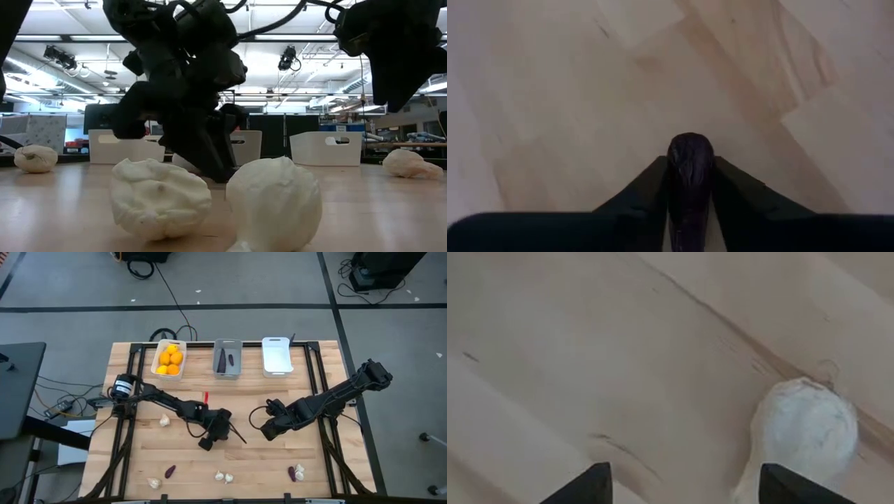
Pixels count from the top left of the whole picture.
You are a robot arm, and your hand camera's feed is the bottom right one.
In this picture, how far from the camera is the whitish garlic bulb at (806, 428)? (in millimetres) 165 millimetres
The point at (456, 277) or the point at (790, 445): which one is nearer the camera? The point at (790, 445)
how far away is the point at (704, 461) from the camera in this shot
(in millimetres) 197 millimetres
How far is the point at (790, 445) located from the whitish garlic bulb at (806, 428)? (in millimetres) 9 millimetres
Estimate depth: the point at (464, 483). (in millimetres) 207 millimetres
